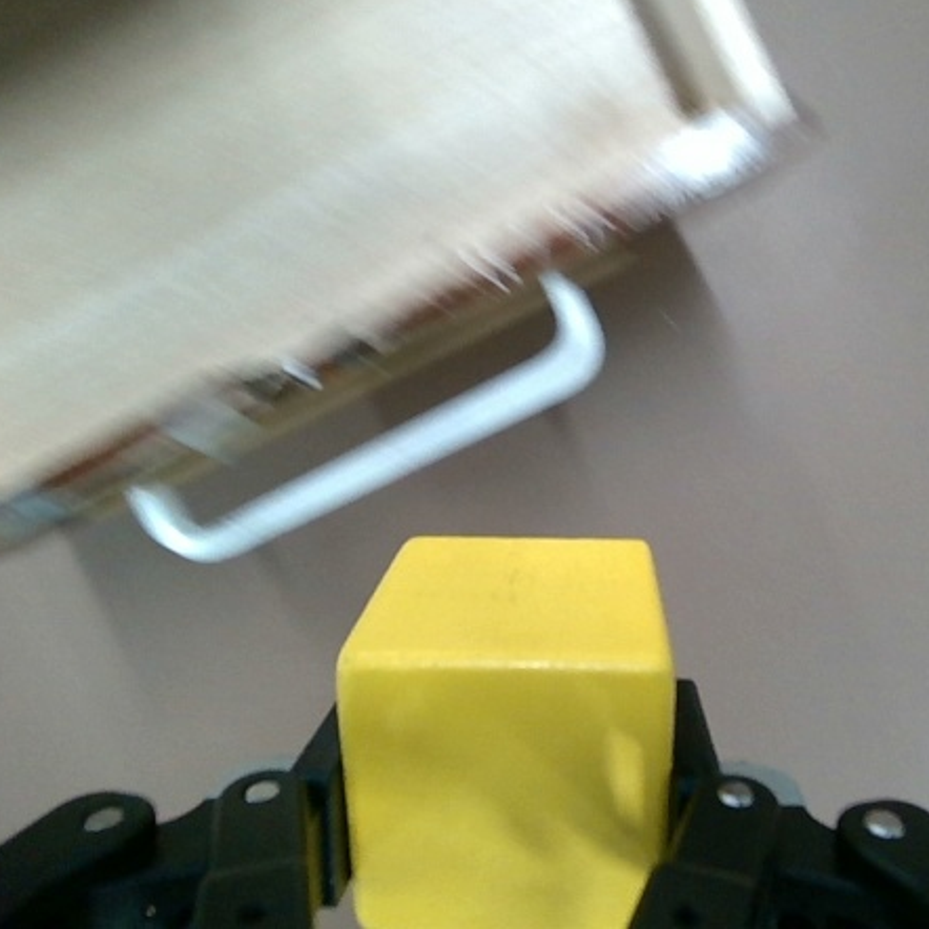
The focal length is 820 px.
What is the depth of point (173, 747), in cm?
42.9
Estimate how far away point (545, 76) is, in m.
0.289
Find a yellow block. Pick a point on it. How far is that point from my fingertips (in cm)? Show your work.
Where the fingertips would meet: at (527, 723), depth ≈ 16.4 cm
Yellow block: at (507, 667), depth ≈ 11.4 cm
Forward = object depth − fingertip depth = 11.4 − 16.4 = -5.0 cm
Right of the fingertips ≈ 0.0 cm
Down from the fingertips ≈ -2.6 cm
Distance = √(forward² + right² + down²) = √((-5.0)² + 0.0² + (-2.6)²) = 5.6 cm
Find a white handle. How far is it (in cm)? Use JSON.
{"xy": [568, 362], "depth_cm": 26.2}
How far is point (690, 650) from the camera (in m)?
0.411
